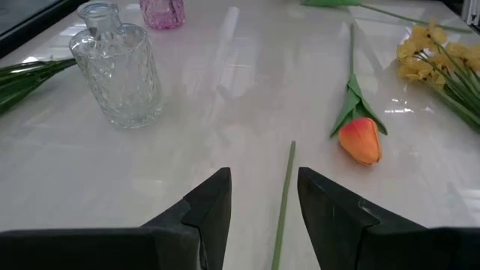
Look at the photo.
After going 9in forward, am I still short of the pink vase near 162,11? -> yes
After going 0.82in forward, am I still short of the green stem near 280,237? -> yes
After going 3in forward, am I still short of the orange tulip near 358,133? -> yes
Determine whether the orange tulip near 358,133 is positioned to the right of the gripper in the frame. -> yes
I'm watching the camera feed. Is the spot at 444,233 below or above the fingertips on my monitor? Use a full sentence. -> The spot at 444,233 appears below the fingertips in the photo.
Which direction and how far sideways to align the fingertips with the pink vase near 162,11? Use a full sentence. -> Centering the tool tip on the pink vase near 162,11 calls for a sideways translation of 14.0cm to the left.
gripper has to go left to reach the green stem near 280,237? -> no
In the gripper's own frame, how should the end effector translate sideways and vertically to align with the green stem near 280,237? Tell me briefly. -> Go 1.9cm to the right and 7.7cm down.
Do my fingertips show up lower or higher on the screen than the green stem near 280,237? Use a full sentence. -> The fingertips are higher in the image.
